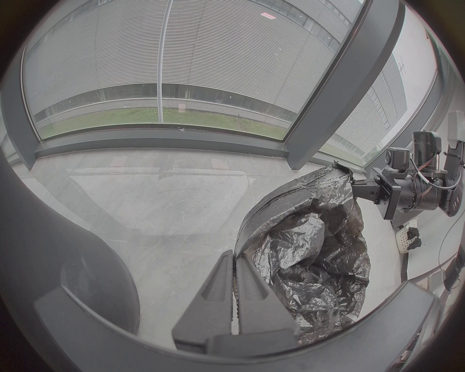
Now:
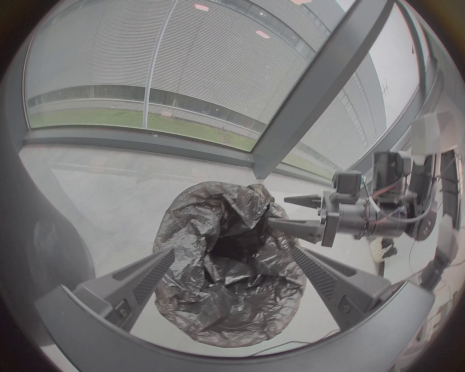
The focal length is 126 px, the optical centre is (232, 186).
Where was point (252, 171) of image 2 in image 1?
[286, 161]
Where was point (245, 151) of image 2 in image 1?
[277, 140]
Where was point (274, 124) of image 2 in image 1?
[309, 110]
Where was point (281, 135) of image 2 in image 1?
[318, 122]
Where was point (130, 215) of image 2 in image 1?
[168, 222]
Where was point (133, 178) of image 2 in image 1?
[165, 179]
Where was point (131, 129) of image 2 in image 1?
[154, 126]
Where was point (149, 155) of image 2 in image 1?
[177, 151]
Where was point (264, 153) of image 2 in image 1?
[299, 142]
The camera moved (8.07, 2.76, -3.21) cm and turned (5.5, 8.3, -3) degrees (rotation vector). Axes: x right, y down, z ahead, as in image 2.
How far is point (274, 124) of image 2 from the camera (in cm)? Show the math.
In image 1: (309, 110)
Lens distortion: too large to triangulate
Depth by eye ≈ 56.9 cm
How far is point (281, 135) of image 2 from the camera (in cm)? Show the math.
In image 1: (318, 122)
Lens distortion: too large to triangulate
Depth by eye ≈ 53.2 cm
